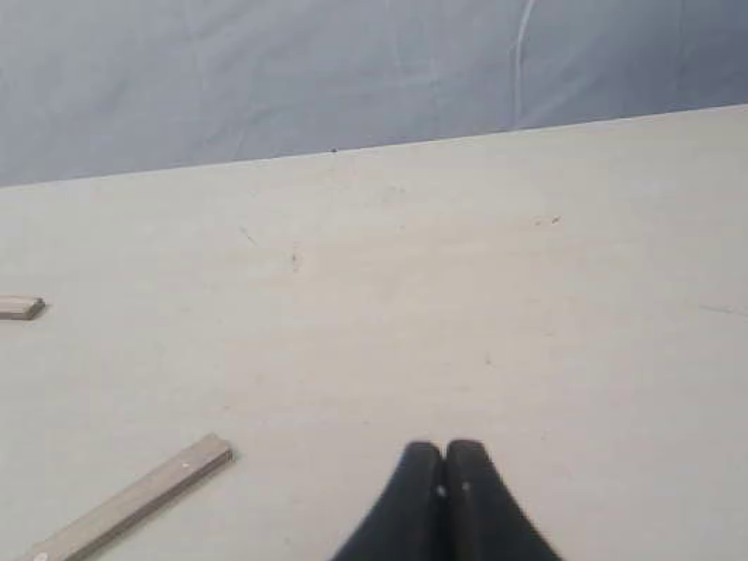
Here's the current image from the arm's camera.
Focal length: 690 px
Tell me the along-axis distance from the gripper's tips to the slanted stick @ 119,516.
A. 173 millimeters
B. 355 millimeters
A
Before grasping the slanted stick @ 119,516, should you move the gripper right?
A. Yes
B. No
B
